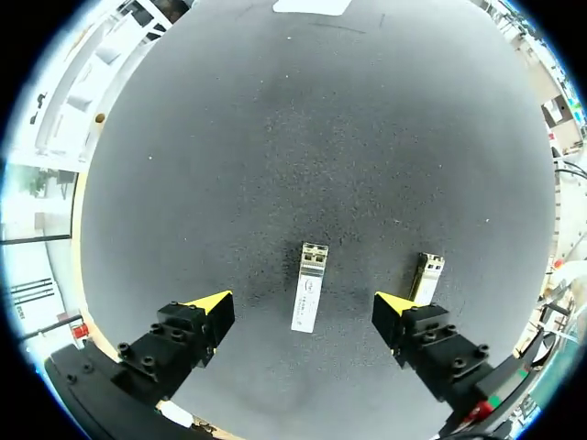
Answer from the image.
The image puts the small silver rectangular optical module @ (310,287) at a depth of 11 centimetres.
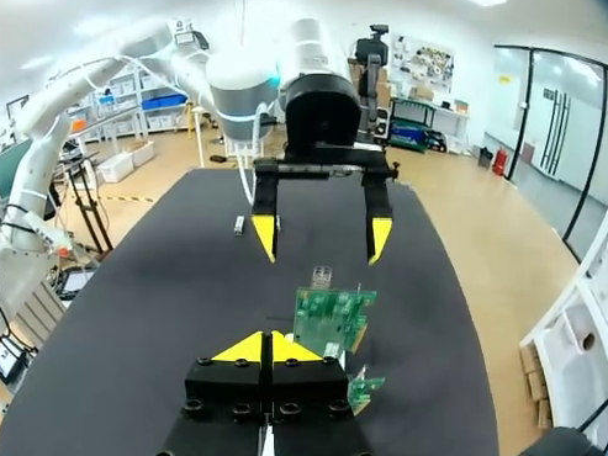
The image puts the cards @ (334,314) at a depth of 22 centimetres.
